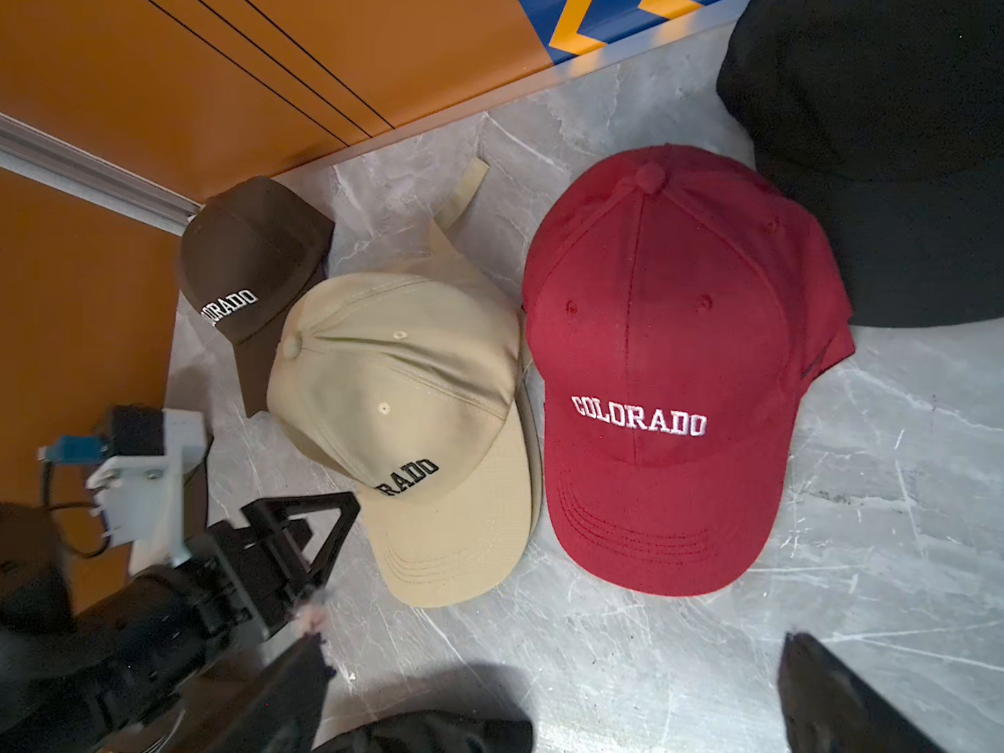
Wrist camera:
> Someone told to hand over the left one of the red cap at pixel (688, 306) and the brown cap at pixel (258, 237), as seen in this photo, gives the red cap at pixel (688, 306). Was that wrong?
yes
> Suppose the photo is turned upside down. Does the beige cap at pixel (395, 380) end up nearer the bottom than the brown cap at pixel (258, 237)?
no
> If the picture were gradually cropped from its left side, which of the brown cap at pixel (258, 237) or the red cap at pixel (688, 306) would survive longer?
the red cap
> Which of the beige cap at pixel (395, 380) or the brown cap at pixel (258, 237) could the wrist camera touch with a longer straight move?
the brown cap
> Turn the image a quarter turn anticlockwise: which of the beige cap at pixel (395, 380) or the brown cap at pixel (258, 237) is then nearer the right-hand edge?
the beige cap
